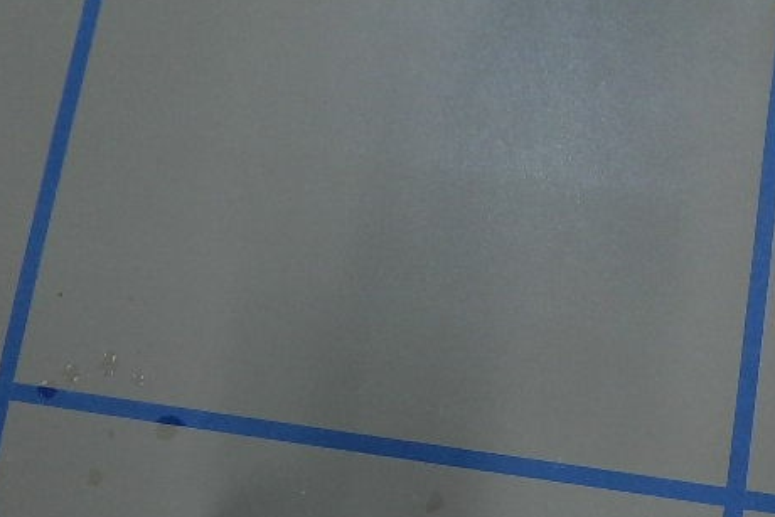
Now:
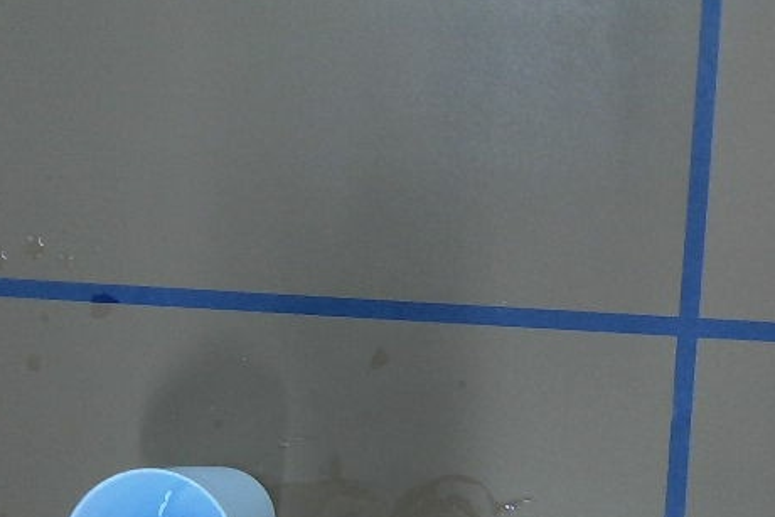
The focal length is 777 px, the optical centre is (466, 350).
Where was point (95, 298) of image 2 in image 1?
[162, 420]
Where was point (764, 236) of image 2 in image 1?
out of view
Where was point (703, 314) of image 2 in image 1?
[750, 486]
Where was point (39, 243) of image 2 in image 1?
[114, 362]
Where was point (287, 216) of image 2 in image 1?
[357, 358]
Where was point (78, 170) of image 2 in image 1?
[160, 297]
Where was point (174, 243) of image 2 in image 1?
[245, 374]
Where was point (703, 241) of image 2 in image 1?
[753, 417]
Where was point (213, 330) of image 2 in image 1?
[274, 462]
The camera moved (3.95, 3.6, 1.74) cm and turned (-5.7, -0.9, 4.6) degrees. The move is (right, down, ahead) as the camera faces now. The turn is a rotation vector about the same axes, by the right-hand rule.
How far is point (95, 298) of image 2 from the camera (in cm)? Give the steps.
Match in image 1: (162, 420)
Lens distortion: small
With the camera's turn undone = (162, 420) rotated by (5.7, 0.9, -4.6) degrees = (181, 366)
Disparity in x = 181 - 95 = 86 px
Pixels from centre = 181 - 466 = -285 px
Depth = (focal length * move right - pixels from centre * move ahead) / disparity = (777 * 3.95 - (-285) * 1.74) / 86 = (3069.15 - (-495.9)) / 86 = 3565.05 / 86 = 41.5 cm
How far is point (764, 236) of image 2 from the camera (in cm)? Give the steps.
Match in image 1: out of view, so can't triangulate
Depth by eye ~ 38.6 cm
